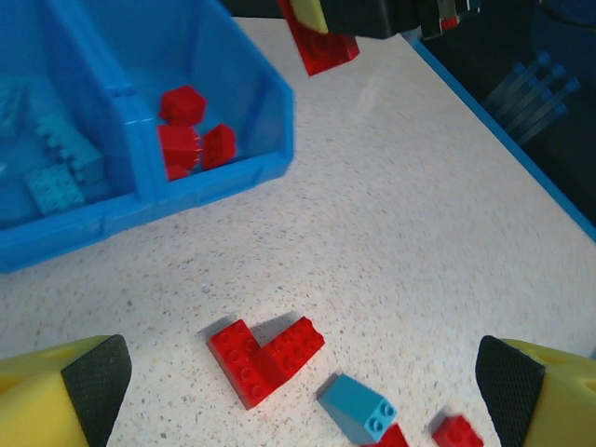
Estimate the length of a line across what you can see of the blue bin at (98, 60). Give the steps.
Physical size ≈ 26.1 cm
Opposite edges: (20, 135), (292, 135)
Size in pixels = 292 - 20 = 272 px
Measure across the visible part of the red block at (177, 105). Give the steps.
Physical size ≈ 4.7 cm
Opposite edges: (161, 104), (205, 107)
Size in pixels = sqrt((205 - 161)^2 + (107 - 104)^2) = 44 px
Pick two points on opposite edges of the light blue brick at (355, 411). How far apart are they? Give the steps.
Physical size ≈ 4.1 cm
Opposite edges: (340, 428), (374, 391)
Size in pixels = sqrt((374 - 340)^2 + (428 - 391)^2) = 50 px
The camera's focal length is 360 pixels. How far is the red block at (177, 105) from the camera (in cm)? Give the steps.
Distance = focal length * physical size / size in pixels = 360 * 4.7 / 44 = 38.5 cm
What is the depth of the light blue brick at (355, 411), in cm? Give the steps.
Distance = focal length * physical size / size in pixels = 360 * 4.1 / 50 = 29.5 cm
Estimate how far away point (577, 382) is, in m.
0.067
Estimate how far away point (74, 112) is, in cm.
35.2
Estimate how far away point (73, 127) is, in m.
0.363
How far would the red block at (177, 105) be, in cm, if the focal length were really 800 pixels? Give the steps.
Distance = focal length * physical size / size in pixels = 800 * 4.7 / 44 = 85.5 cm
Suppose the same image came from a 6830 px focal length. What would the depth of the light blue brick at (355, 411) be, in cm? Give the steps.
Distance = focal length * physical size / size in pixels = 6830 * 4.1 / 50 = 560.1 cm
